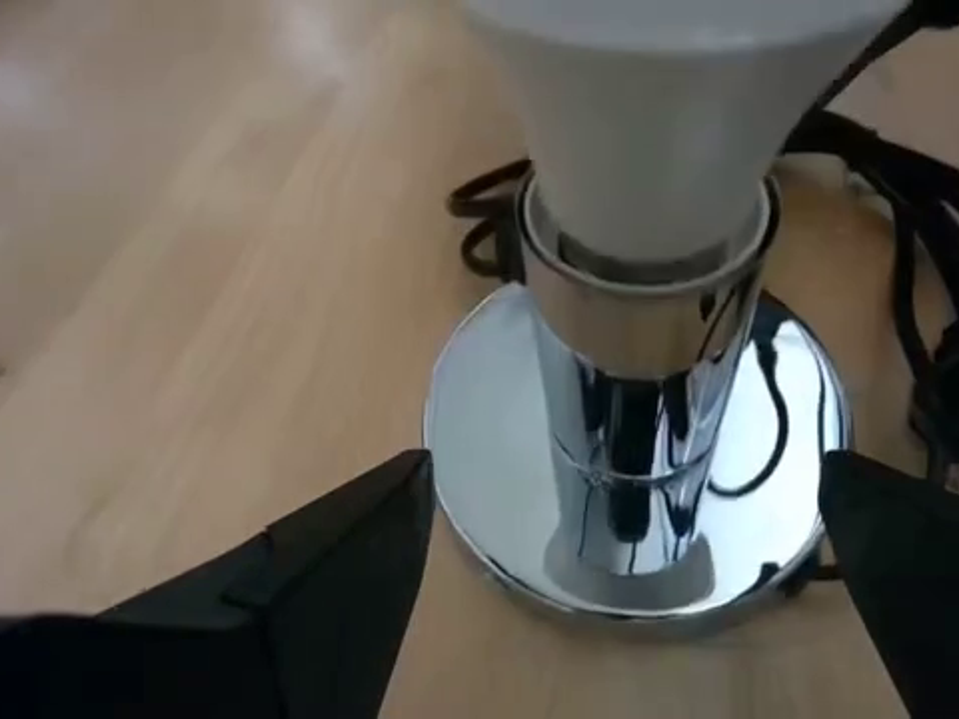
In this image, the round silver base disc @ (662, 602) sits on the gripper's right.
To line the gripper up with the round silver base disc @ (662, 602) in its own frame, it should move 1.3 cm to the right and 5.3 cm down.
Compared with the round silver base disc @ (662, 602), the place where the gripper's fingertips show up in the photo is higher.
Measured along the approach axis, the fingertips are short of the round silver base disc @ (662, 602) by 3.2 cm.
